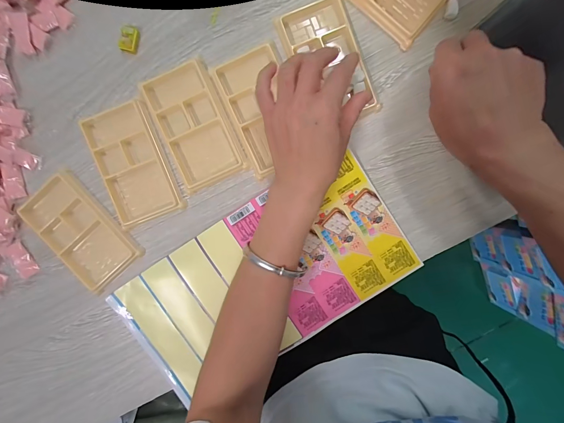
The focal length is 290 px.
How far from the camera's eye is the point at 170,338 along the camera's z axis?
0.368 metres

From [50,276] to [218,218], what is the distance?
22.3cm

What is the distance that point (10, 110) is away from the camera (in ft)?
1.133

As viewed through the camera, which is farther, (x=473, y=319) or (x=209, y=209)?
(x=473, y=319)

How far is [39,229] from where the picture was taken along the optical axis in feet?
1.138

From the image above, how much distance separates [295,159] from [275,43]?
0.159 metres

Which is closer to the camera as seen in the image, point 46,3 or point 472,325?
point 46,3

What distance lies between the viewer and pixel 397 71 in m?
0.326

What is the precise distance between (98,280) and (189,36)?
30.5 cm

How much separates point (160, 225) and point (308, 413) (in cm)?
26.8

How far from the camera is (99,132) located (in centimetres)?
34.0

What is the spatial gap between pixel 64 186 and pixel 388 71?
1.306 ft

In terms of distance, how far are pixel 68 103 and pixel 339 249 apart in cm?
36.6

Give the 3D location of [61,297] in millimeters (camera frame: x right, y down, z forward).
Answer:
(-269, 105, 354)

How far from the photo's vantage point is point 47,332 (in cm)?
36.1

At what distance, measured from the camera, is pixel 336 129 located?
0.253 meters

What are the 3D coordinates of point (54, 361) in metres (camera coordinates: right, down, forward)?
(-0.292, 0.192, 0.371)

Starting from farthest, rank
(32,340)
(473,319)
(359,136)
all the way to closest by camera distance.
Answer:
(473,319)
(32,340)
(359,136)

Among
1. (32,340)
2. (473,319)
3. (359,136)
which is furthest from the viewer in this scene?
(473,319)

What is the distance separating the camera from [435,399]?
0.991ft

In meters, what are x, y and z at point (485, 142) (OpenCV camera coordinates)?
(0.159, -0.054, 0.226)

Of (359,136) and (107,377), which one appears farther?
(107,377)

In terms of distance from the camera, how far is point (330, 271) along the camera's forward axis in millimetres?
339
